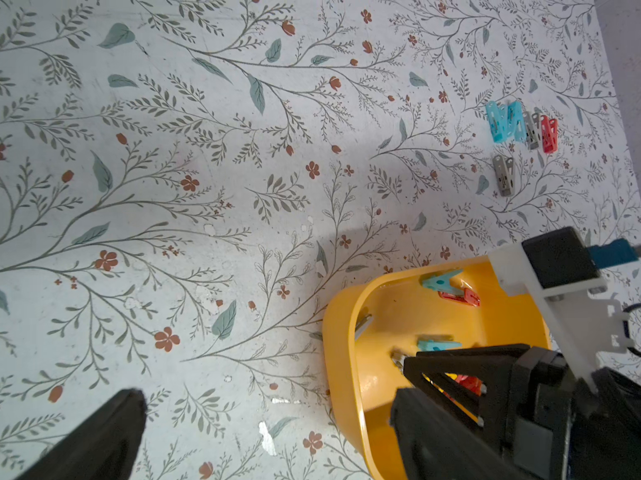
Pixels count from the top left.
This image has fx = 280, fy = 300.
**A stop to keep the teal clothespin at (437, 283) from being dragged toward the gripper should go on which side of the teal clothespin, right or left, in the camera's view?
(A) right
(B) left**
B

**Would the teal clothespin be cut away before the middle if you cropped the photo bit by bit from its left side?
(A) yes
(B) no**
B

